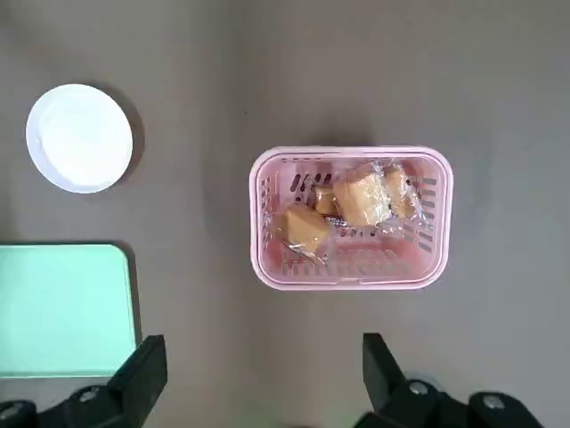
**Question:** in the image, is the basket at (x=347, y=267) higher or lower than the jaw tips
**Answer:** Higher.

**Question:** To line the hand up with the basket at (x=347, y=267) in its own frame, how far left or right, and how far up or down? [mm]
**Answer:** 106 mm right, then 73 mm down.

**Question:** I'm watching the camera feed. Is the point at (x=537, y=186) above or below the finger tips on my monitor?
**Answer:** Above.

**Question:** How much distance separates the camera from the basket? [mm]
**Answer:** 551 mm.

